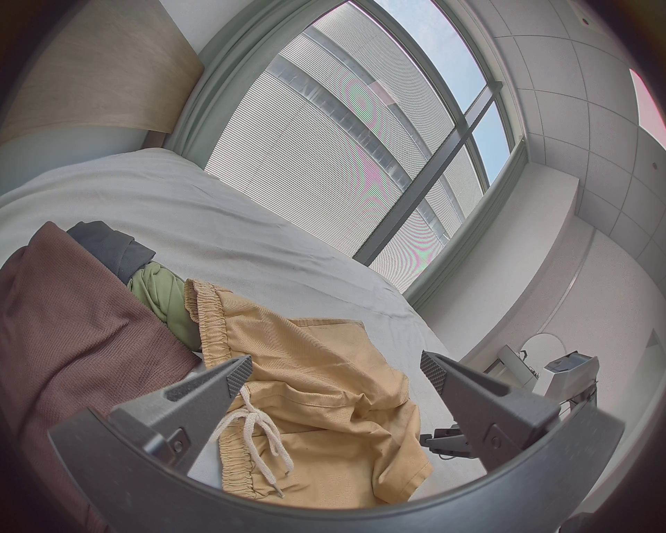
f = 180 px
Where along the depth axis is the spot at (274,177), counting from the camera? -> Looks like 104.6 centimetres.
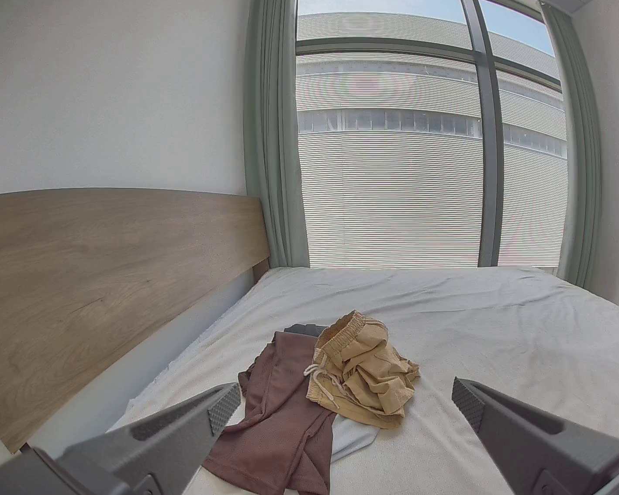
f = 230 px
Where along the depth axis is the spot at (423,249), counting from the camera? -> Looks like 152.2 centimetres.
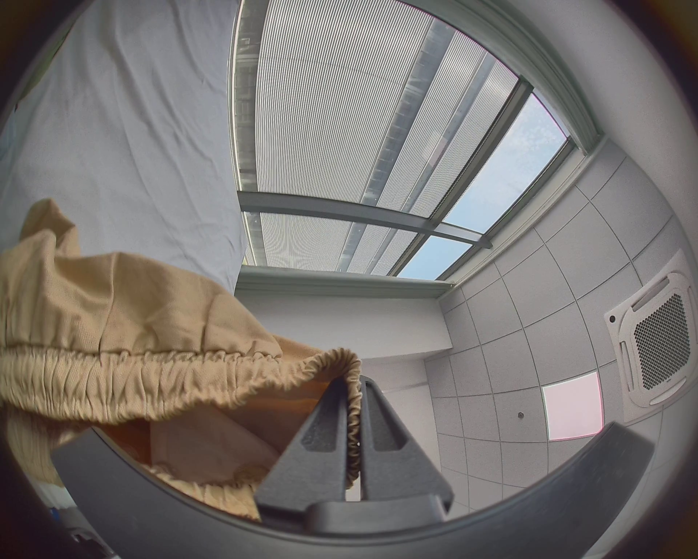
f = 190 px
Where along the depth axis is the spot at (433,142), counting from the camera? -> Looks like 105.0 centimetres.
